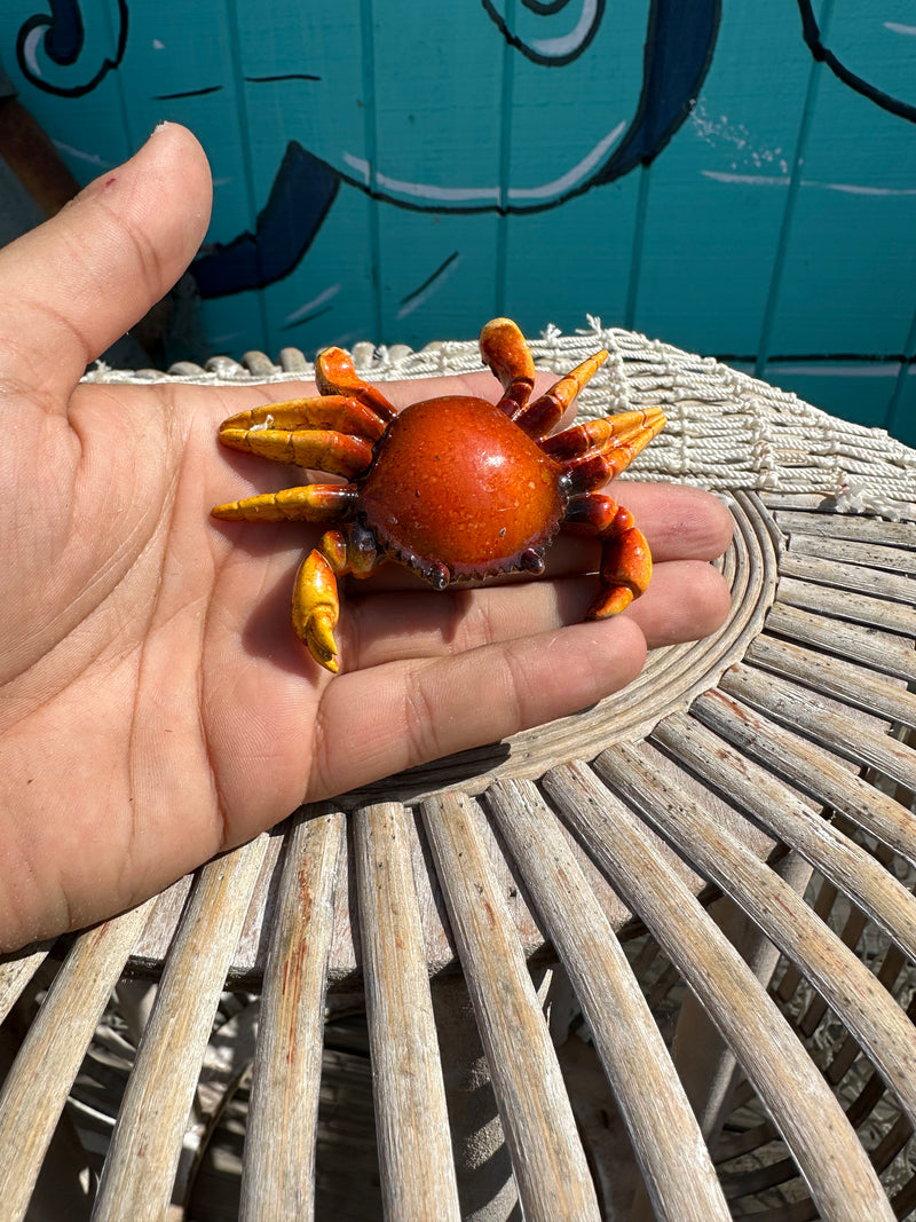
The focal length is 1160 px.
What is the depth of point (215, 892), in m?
0.174
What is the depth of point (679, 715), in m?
0.200
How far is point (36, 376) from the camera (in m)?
0.179
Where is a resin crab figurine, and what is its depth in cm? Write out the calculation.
Pixel: (443, 482)
Edge pixels: (213, 512), (630, 460)
Apparent size = sqrt((630 - 213)^2 + (512 - 460)^2) = 420 px
Actual size: about 7.0 cm
Depth = focal length * actual size / apparent size = 1160 * 7.0 / 420 = 19.3 cm
